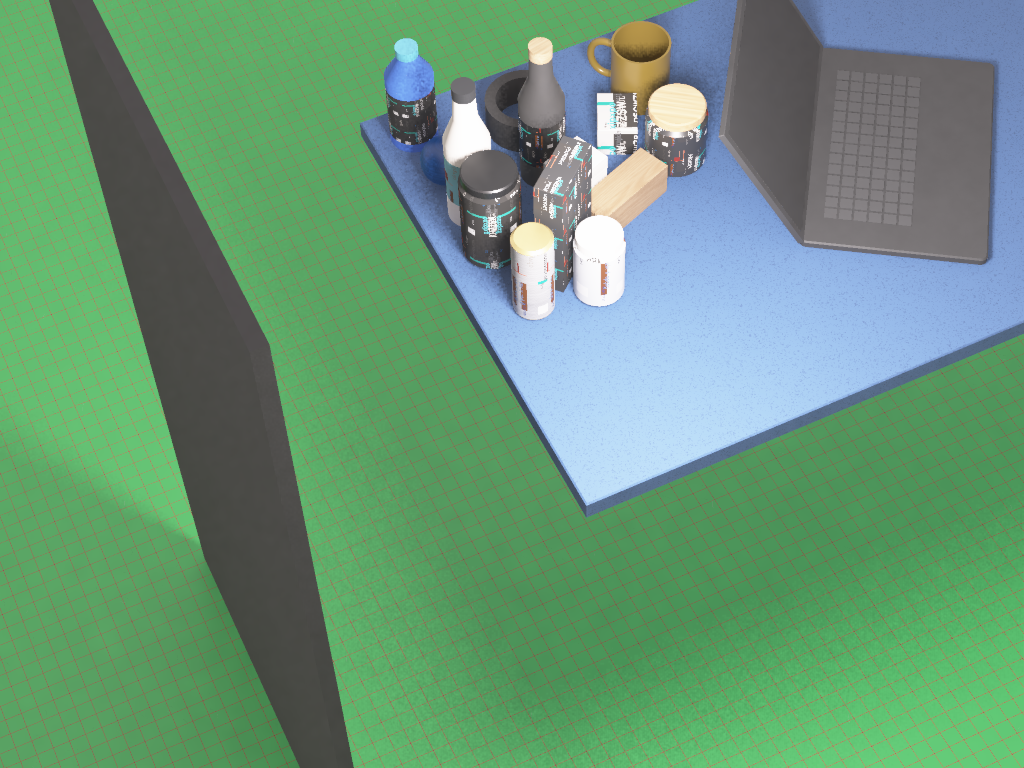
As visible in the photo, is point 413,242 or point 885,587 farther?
point 413,242

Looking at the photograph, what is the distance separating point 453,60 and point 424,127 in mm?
1390

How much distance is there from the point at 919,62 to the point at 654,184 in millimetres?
435

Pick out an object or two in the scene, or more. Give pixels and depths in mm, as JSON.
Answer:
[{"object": "bottle", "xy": [539, 111], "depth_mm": 2660}, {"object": "can", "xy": [532, 270], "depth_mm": 2563}]

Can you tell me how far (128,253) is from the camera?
2732 millimetres

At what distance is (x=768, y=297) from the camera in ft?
8.722

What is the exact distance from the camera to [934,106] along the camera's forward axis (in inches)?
111.21

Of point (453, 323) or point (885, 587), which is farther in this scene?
point (453, 323)

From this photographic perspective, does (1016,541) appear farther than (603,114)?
Yes

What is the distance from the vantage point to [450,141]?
8.610ft

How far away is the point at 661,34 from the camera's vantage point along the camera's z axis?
281.2cm

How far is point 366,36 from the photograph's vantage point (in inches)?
164.91

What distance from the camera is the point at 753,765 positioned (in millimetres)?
3246

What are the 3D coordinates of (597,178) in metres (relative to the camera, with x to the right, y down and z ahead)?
(0.109, -0.263, 2.714)

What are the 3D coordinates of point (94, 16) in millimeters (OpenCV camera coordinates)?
(-441, -388, 2239)

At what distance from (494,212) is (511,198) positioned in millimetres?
27

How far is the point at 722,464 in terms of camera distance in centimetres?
357.1

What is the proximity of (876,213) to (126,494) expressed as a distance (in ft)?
4.794
